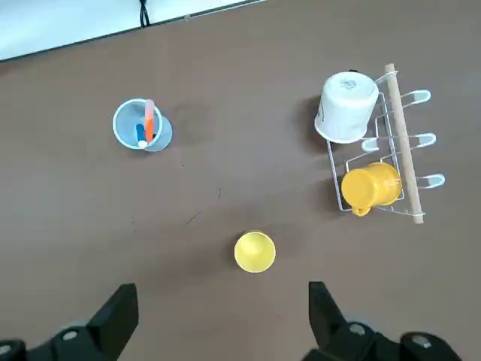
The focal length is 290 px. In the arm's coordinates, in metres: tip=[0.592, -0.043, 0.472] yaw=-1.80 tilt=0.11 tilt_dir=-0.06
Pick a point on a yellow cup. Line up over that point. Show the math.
Yellow cup: at (255, 251)
Going straight down, the gripper lands at: (242, 205)
Gap right in the image ≈ 0.026 m
Gap up in the image ≈ -0.089 m
Image right, in the arm's axes = (cos(yaw), sin(yaw)) = (cos(-1.80), sin(-1.80)) = (-0.227, -0.974)
Image up, in the arm's axes = (-sin(yaw), cos(yaw)) = (0.974, -0.227)
Move = gap right · image right + gap up · image up = 0.026 · (-0.227, -0.974) + (-0.089) · (0.974, -0.227) = (-0.093, -0.005) m
Target = tip + move = (0.592, -0.043) + (-0.093, -0.005) = (0.499, -0.048) m
Length of the move = √((-0.093)² + (-0.005)²) = 0.093 m
Lined up before the move (within 0.02 m)? 0.093 ≥ 0.02, so no
